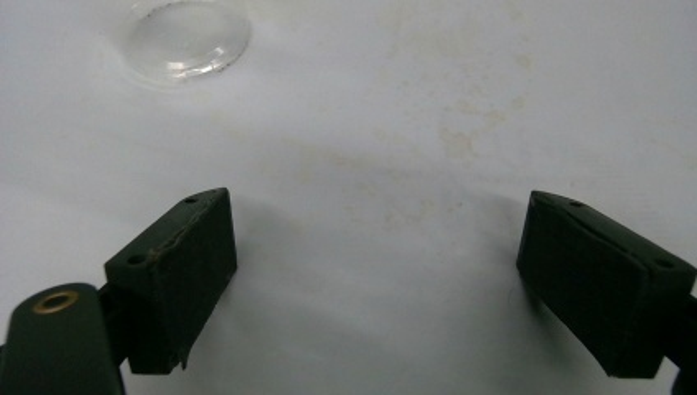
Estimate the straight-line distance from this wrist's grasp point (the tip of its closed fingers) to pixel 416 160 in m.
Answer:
0.02

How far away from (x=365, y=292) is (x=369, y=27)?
0.11 meters

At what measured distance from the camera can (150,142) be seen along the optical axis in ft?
0.39

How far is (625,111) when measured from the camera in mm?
129

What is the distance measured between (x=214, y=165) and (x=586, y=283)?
0.10 metres

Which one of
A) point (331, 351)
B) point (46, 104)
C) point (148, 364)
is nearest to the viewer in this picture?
point (148, 364)

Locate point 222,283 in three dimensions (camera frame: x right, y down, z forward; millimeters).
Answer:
(-30, 21, 85)

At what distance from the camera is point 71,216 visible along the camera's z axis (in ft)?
0.34

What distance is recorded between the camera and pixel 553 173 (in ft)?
0.38

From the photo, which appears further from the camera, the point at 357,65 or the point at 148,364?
the point at 357,65

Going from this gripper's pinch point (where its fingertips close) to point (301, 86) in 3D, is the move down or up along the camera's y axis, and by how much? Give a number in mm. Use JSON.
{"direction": "up", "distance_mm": 47}

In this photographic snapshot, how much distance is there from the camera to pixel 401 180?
11.3 cm

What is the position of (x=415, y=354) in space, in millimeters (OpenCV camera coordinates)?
(17, 40, 90)

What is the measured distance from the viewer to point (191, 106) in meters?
0.12

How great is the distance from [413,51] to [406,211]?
69 millimetres

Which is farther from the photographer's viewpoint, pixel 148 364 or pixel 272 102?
pixel 272 102

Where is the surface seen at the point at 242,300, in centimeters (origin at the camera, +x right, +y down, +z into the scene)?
(-2.8, 2.8, 9.6)

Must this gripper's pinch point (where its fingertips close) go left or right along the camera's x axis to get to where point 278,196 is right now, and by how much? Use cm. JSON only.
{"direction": "left", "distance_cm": 3.0}

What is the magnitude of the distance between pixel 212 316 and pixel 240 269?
14 mm

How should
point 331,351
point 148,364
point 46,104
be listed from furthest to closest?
point 46,104
point 331,351
point 148,364

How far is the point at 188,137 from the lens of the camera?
119 millimetres

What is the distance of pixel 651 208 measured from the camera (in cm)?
11.1

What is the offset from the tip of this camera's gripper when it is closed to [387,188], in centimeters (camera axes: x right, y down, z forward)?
(0.3, -0.9, -0.1)

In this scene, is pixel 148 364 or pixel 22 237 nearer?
pixel 148 364

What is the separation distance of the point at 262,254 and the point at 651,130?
14.0 centimetres

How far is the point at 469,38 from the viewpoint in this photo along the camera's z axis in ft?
0.47

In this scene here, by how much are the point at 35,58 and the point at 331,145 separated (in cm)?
11.8
